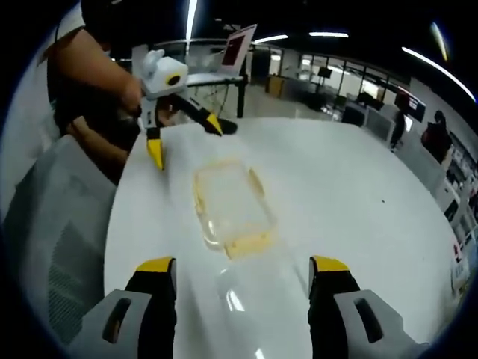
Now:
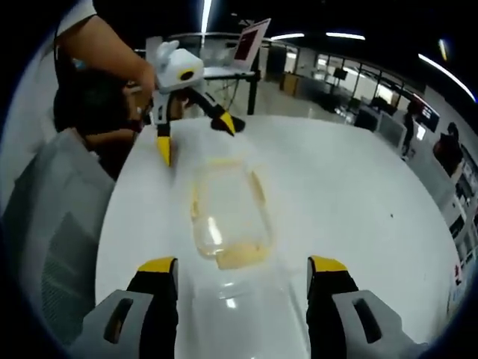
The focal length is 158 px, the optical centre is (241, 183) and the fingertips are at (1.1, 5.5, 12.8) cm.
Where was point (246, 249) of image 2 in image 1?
[251, 238]
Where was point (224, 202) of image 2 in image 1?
[226, 197]
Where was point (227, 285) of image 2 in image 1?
[235, 273]
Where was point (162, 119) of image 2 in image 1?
[151, 123]
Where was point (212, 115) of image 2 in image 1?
[200, 120]
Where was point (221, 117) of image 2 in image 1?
[207, 120]
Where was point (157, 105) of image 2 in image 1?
[145, 111]
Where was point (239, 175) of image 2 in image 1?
[238, 173]
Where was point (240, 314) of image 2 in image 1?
[248, 301]
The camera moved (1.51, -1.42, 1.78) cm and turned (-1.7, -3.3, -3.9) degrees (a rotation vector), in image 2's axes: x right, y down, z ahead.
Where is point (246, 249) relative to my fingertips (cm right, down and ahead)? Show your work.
In image 1: (251, 238)
Lens distortion: too large to triangulate
Depth by eye ~ 19.3 cm
Right of the camera ~ 0.6 cm
Down from the camera ~ 8.5 cm
From the fingertips = (right, down, depth) - fingertips = (0.6, 8.5, 19.3) - (1.1, 5.5, 12.8) = (-0.5, 3.0, 6.5) cm
Between the fingers? no
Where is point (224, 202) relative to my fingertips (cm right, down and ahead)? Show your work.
In image 1: (226, 197)
Lens distortion: small
Corrected for the turn = (226, 197) rotated by (1.7, 3.3, 3.9) degrees = (234, 192)
Disparity in x = 234 - 224 = 10 px
Pixels from centre = 234 - 241 = -7 px
Depth = (focal length * move right - pixels from centre * move ahead) / disparity = (158 * 1.51 - (-7) * 1.78) / 10 = (238.58 - (-12.46)) / 10 = 251.04 / 10 = 25.1 cm
Right of the camera = (x - centre x) * depth / focal length = (224 - 241) * 25.1 / 158 = -2.7 cm
Down from the camera = (y - centre y) * depth / focal length = (202 - 183) * 25.1 / 158 = 3.0 cm
From the fingertips = (right, down, depth) - fingertips = (-2.7, 3.0, 25.1) - (1.1, 5.5, 12.8) = (-3.8, -2.5, 12.3) cm
Between the fingers? no
